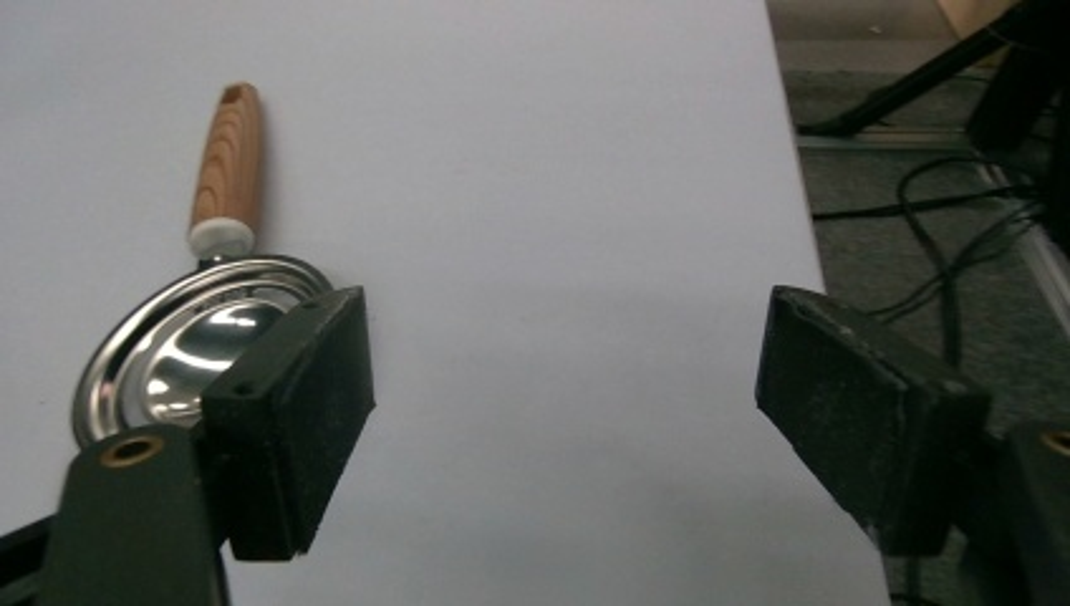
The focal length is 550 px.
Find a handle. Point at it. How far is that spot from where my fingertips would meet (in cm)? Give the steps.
Where the fingertips would meet: pixel (577, 334), depth ≈ 11.2 cm
Handle: pixel (225, 220), depth ≈ 17.7 cm
Ahead = object depth − fingertip depth = 17.7 − 11.2 = 6.5 cm
Right of the fingertips ≈ -10.9 cm
Down from the fingertips ≈ -3.3 cm
Straight-line distance = √(ahead² + right² + down²) = √(6.5² + (-10.9)² + (-3.3)²) = 13.1 cm
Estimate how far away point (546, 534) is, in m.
0.124
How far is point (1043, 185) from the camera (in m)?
1.060
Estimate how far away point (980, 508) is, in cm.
6.5
